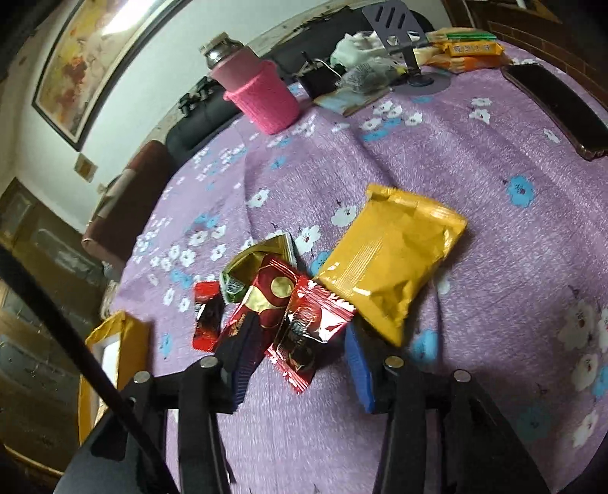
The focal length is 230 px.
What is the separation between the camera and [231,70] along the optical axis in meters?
0.22

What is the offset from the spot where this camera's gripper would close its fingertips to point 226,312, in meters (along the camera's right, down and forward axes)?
(-0.063, 0.009, 0.053)

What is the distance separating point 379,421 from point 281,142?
1.043ft

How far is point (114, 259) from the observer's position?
1.01 metres

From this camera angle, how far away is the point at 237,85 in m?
0.25

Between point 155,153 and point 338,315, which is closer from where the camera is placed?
point 338,315

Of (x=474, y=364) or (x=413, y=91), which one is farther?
(x=413, y=91)

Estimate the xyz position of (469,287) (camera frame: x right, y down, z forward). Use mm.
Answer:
(86, 15, 96)

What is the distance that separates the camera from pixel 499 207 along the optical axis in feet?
0.33

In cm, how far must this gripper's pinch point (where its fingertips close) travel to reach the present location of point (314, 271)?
3.8

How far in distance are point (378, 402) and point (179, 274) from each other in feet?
0.83

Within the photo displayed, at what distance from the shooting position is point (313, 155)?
0.22 metres

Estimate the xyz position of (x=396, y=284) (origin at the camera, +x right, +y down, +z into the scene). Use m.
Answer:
(0.042, 0.012, 0.097)

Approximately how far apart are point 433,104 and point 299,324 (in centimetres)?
23.1

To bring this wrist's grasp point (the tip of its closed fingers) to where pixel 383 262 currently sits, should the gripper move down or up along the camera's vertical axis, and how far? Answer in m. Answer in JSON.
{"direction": "up", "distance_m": 0.034}

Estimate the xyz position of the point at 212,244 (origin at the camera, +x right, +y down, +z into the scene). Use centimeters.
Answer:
(-9.5, -1.4, 23.8)

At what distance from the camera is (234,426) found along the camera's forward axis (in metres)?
0.12

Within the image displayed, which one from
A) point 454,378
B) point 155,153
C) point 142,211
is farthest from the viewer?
point 155,153

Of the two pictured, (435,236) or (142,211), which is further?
(142,211)

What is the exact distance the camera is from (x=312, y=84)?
11.50 inches

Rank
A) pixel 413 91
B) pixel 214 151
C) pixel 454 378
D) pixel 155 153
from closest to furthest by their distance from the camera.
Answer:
pixel 454 378 → pixel 413 91 → pixel 214 151 → pixel 155 153

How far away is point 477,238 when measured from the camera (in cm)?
10.3

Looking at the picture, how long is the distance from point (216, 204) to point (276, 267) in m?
0.18

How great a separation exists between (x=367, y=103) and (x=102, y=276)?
335.4 cm

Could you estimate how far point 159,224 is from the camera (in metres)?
0.42

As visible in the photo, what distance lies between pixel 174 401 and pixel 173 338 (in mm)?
176

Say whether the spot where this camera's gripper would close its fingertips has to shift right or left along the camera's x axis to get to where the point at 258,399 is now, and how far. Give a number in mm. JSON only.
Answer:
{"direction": "left", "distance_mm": 29}
